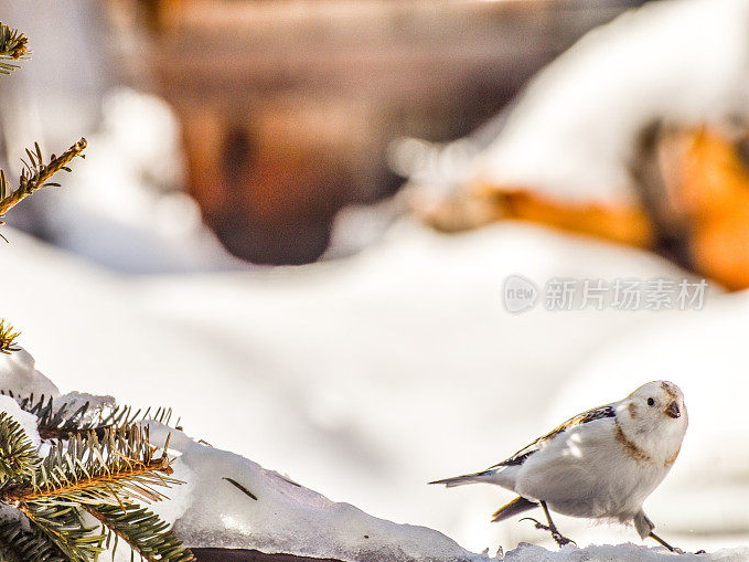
> Edge to edge, how wide is the evergreen tree branch seen at <102, 469>? Round it.
3 centimeters
> How long would a straight line from the evergreen tree branch seen at <102, 469> to the spruce branch seen at <83, 416> be? Round it.
12 centimeters
> From where this photo was taken, how far away is the snow bunting bird seen at <596, 462>? Round it.
67 centimeters
